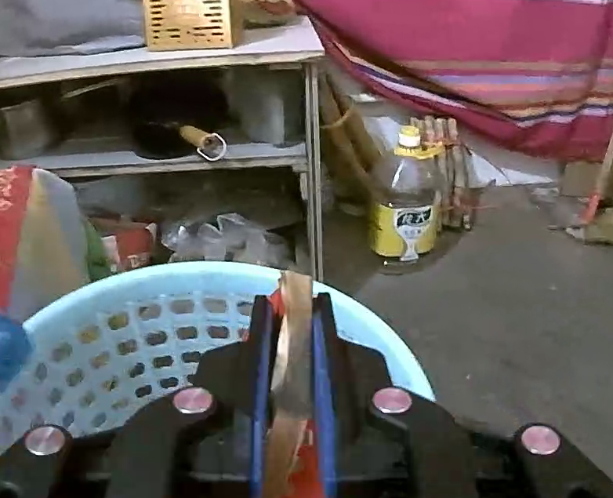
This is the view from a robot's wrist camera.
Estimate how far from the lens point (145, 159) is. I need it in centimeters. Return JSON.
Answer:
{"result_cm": 83.3}
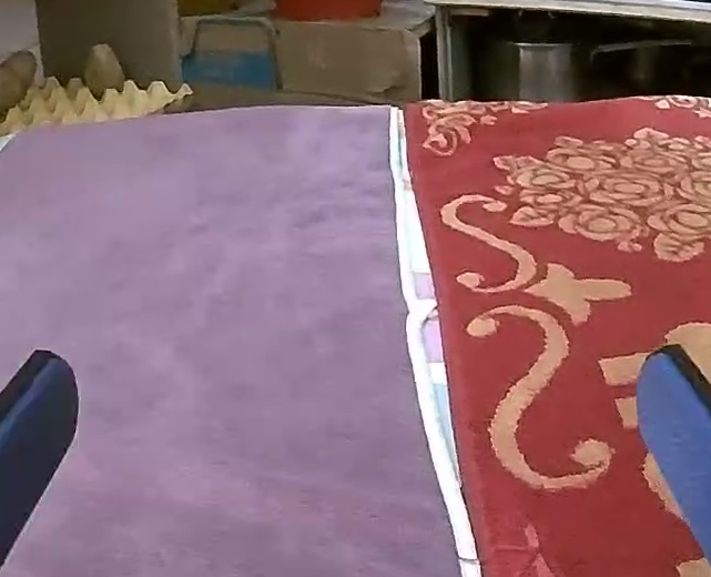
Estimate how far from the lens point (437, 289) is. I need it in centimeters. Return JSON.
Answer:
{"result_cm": 33.0}
